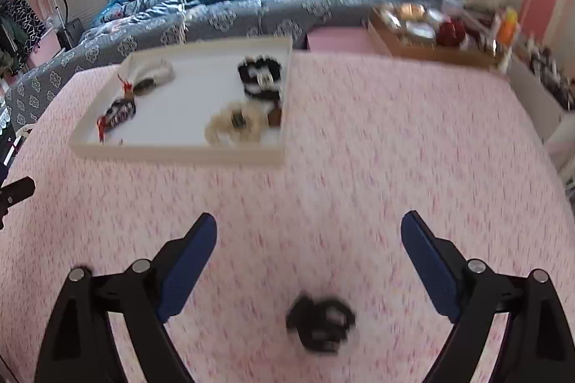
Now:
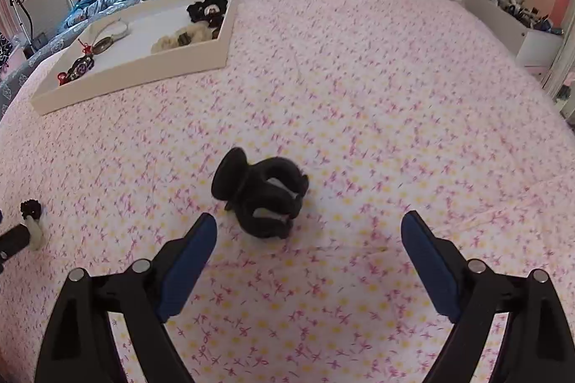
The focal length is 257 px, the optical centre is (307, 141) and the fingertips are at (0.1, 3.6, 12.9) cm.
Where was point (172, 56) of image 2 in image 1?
[229, 152]
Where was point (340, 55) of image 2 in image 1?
[393, 167]
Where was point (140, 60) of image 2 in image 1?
[194, 148]
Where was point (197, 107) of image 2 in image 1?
[255, 212]
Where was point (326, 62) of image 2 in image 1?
[379, 176]
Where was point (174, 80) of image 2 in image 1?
[229, 170]
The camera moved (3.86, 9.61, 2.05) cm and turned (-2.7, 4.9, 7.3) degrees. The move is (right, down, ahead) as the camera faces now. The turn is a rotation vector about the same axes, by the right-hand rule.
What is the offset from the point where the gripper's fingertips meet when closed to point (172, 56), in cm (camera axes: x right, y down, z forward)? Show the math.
In image 1: (229, 152)
Lens distortion: too large to triangulate
Estimated depth ≈ 22.5 cm
Right of the camera ≈ -13.7 cm
Down from the camera ≈ -8.7 cm
Offset = (right, down, depth) - fingertips = (-13.7, -8.7, 22.5) - (0.1, 3.6, 12.9) = (-13.8, -12.3, 9.6) cm
Would the fingertips close on that exact spot? no
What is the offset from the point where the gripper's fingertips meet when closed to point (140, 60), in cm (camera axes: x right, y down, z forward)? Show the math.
In image 1: (194, 148)
Lens distortion: too large to triangulate
Estimated depth ≈ 21.8 cm
Right of the camera ≈ -17.5 cm
Down from the camera ≈ -8.6 cm
Offset = (right, down, depth) - fingertips = (-17.5, -8.6, 21.8) - (0.1, 3.6, 12.9) = (-17.6, -12.2, 8.9) cm
Would the fingertips close on that exact spot? no
